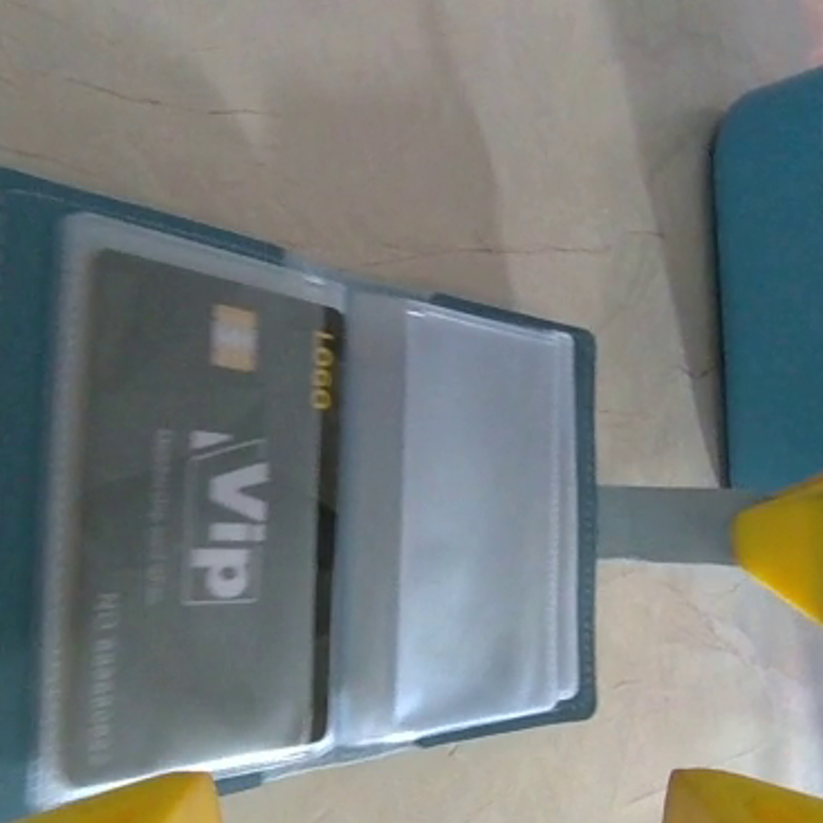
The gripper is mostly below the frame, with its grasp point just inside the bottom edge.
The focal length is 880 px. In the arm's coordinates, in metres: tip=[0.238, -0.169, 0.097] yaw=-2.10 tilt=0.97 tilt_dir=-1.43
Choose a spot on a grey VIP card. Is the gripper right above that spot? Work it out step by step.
Grey VIP card: at (200, 525)
Spot straight below the gripper: (100, 734)
Error right in the picture ≈ 0.017 m
Error up in the picture ≈ 0.033 m
Picture right, in the arm's axes = (cos(yaw), sin(yaw)) = (cos(-2.10), sin(-2.10)) = (-0.505, -0.863)
Picture up, in the arm's axes = (-sin(yaw), cos(yaw)) = (0.863, -0.505)
Move = error right · picture right + error up · picture up = 0.017 · (-0.505, -0.863) + 0.033 · (0.863, -0.505) = (0.020, -0.031) m
New position = tip + move = (0.238, -0.169) + (0.020, -0.031) = (0.258, -0.200) m
Length of the move = √(0.020² + (-0.031)²) = 0.037 m
Lined up (within 0.02 m)? 0.037 ≥ 0.02, so no
